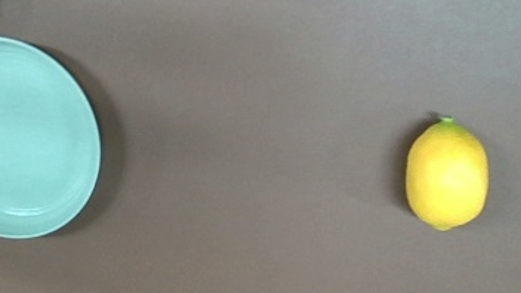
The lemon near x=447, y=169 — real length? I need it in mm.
Around 89 millimeters, longest side.
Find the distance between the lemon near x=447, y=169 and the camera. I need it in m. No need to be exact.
About 0.44 meters from the camera.
